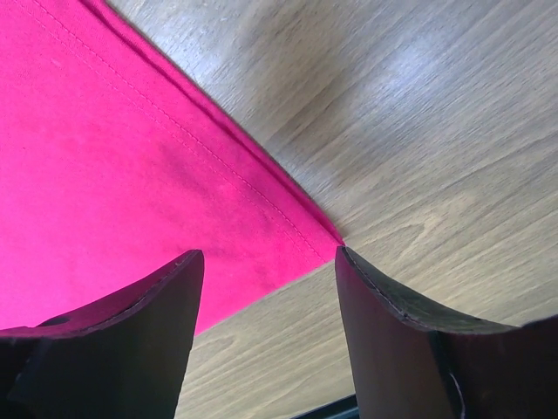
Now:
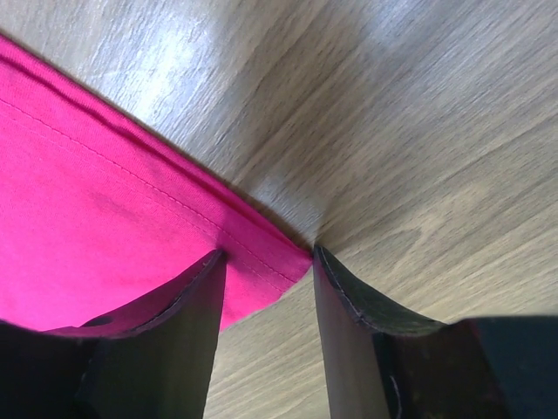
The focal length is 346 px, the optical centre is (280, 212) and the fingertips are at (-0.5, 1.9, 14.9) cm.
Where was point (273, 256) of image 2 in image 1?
[312, 235]
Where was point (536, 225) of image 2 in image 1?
[506, 229]
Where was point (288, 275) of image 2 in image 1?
[321, 254]
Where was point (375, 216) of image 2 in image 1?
[392, 211]
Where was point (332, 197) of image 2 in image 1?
[363, 193]
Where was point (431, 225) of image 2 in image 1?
[432, 222]
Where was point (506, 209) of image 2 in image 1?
[486, 214]
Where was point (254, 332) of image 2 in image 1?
[275, 308]
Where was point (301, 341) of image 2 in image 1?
[313, 320]
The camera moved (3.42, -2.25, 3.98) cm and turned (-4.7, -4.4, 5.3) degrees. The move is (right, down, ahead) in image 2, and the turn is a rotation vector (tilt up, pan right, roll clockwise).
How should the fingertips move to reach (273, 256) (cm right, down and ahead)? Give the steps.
Match in image 1: (312, 235)
Lens distortion: small
Without the rotation = (312, 235) rotated by (4.7, 4.4, -5.3) degrees = (340, 202)
Parallax in x = 340 - 273 = 67 px
Pixels from centre = 340 - 280 = 60 px
Depth = (focal length × move right - pixels from centre × move ahead) / parallax = (346 × 3.42 - 60 × 3.98) / 67 = (1183.32 - 238.8) / 67 = 944.52 / 67 = 14.1 cm
Right of the camera = (x - centre x) × depth / focal length = (273 - 280) × 14.1 / 346 = -0.3 cm
Down from the camera = (y - centre y) × depth / focal length = (256 - 212) × 14.1 / 346 = 1.8 cm
Offset = (right, down, depth) - fingertips = (-0.3, 1.8, 14.1) - (-0.5, 1.9, 14.9) = (0.2, -0.1, -0.8) cm
Between the fingers? yes
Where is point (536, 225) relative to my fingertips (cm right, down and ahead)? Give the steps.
Match in image 1: (506, 229)
Lens distortion: small
Without the rotation = (506, 229) rotated by (4.7, 4.4, -5.3) degrees = (546, 177)
Parallax in y = 177 - 225 = -48 px
Pixels from centre = 177 - 212 = -35 px
Depth = (focal length × move down - pixels from centre × move ahead) / parallax = (346 × (-2.25) - (-35) × 3.98) / (-48) = (-778.5 - (-139.3)) / (-48) = -639.2 / (-48) = 13.3 cm
Right of the camera ≈ 10.0 cm
Down from the camera ≈ 0.5 cm
Offset = (right, down, depth) - fingertips = (10.0, 0.5, 13.3) - (-0.5, 1.9, 14.9) = (10.5, -1.4, -1.6) cm
Between the fingers? no
